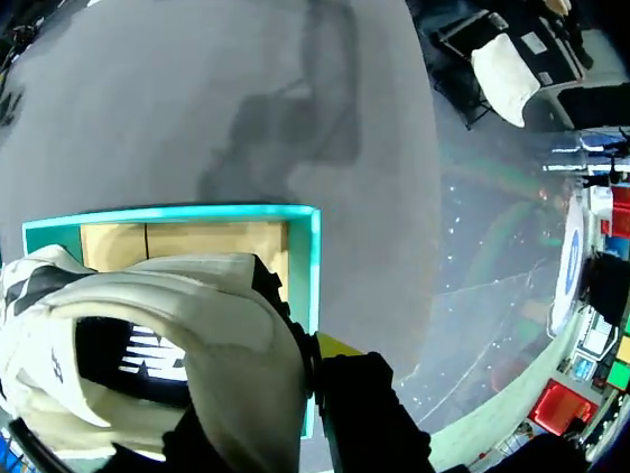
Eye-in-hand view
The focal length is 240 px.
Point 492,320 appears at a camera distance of 1.602 m.
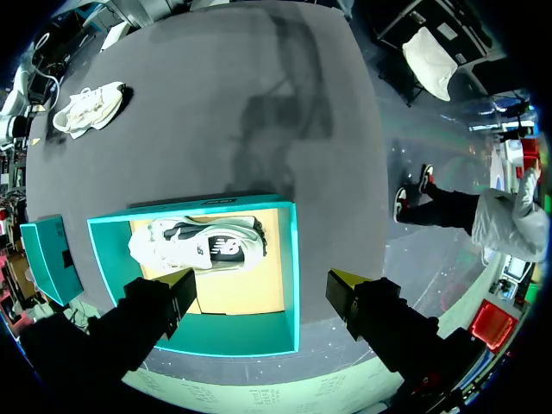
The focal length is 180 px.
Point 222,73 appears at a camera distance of 0.324 m.
